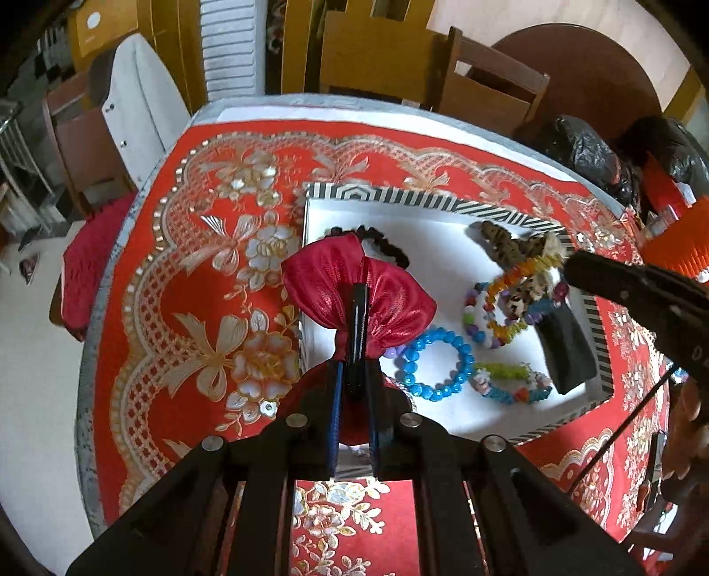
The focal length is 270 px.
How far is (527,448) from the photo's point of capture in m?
0.19

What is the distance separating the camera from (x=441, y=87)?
59.5cm

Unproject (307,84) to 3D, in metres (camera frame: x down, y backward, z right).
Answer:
(-0.723, -0.705, -0.163)

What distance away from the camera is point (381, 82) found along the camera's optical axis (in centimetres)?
65.1

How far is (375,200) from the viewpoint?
247 millimetres

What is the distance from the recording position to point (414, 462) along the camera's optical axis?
0.07 meters

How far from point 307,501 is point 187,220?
10.69 inches

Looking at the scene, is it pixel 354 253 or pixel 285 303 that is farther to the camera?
pixel 285 303

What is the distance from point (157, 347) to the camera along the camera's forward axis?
177mm

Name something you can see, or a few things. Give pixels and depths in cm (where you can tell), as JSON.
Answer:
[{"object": "red floral tablecloth", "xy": [200, 275], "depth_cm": 20.9}, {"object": "white tray", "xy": [443, 248], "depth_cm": 26.0}, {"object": "black pouch", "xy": [567, 350], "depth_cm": 21.3}, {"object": "blue bead bracelet", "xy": [437, 368]}, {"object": "red satin pouch", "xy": [386, 301], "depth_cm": 13.5}]

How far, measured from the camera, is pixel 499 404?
203 millimetres

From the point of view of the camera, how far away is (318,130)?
1.054 ft

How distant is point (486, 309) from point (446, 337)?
59 mm

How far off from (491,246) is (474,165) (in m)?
0.16

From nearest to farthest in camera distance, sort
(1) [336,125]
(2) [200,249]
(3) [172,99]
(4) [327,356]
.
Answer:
(4) [327,356] → (2) [200,249] → (1) [336,125] → (3) [172,99]

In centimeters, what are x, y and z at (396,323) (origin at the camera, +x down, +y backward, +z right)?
(1.3, -13.5, 2.1)

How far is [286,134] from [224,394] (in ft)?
1.04

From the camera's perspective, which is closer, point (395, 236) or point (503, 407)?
point (503, 407)
